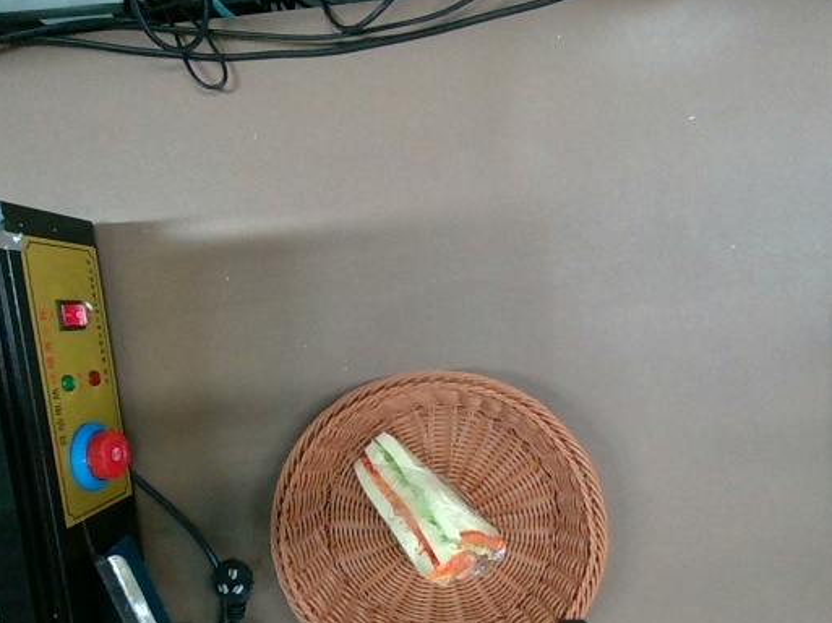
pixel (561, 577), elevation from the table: 3.5 centimetres
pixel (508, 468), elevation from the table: 1.7 centimetres
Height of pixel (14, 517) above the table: 15.4 centimetres
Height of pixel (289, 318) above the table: 0.0 centimetres
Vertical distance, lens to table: 59.2 centimetres
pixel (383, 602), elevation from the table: 2.0 centimetres
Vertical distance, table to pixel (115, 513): 4.7 centimetres
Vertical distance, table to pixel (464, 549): 10.5 centimetres
